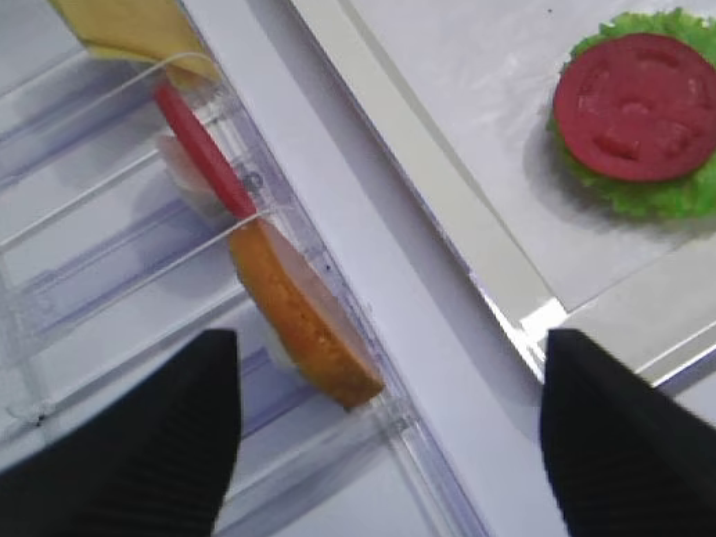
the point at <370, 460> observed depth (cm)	33.7
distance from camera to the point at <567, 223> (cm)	34.7
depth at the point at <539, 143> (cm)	36.3
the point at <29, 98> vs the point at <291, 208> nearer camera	point at <291, 208>
